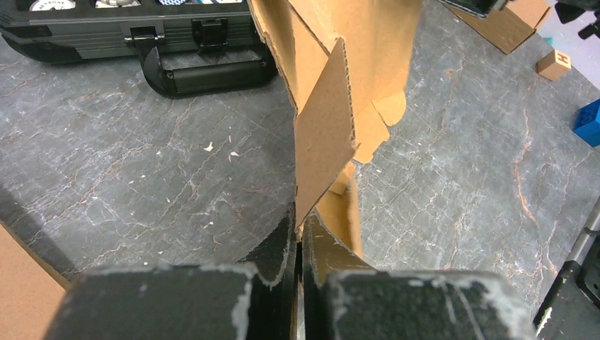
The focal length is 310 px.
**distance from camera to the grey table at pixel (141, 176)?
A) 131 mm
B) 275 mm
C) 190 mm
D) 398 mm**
B

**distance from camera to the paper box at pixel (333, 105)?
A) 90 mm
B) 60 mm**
A

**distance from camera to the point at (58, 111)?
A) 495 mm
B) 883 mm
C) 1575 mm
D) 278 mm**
D

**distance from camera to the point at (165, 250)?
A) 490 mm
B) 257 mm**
B

